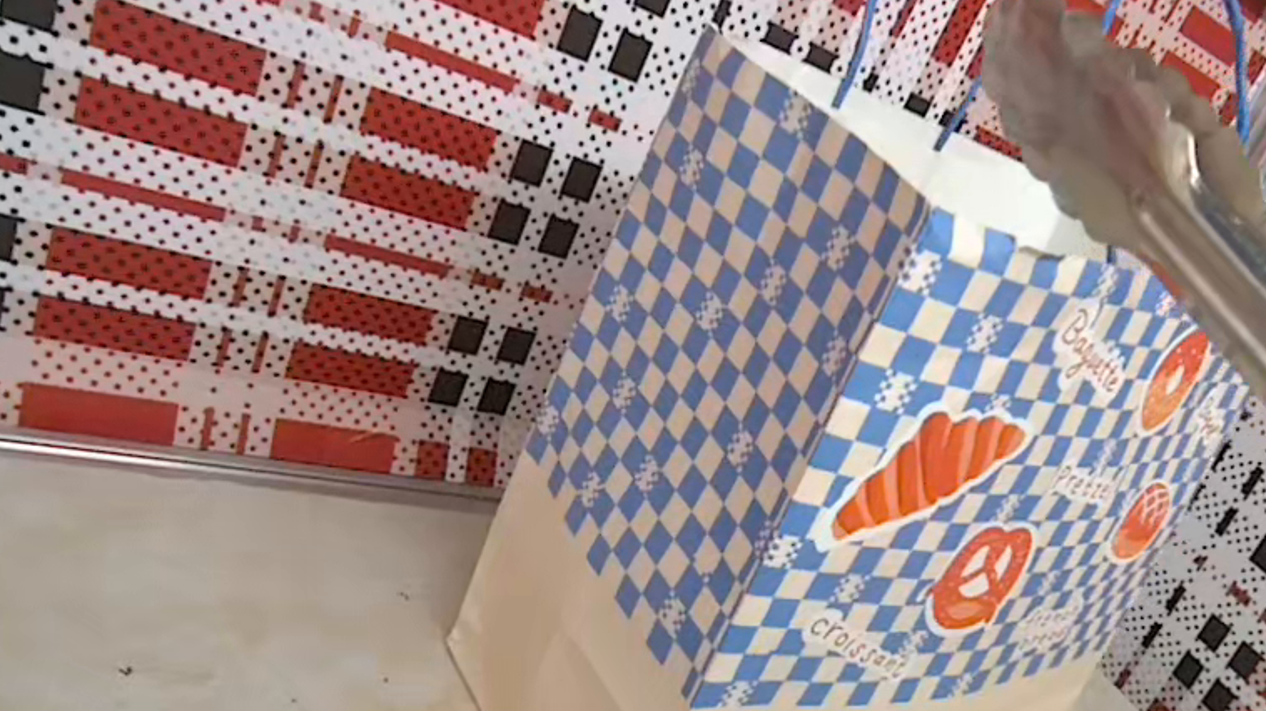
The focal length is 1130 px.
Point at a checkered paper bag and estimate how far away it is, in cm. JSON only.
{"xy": [882, 414], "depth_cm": 35.1}
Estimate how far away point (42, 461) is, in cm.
49.5
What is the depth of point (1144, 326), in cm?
39.6
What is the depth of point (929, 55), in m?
0.68
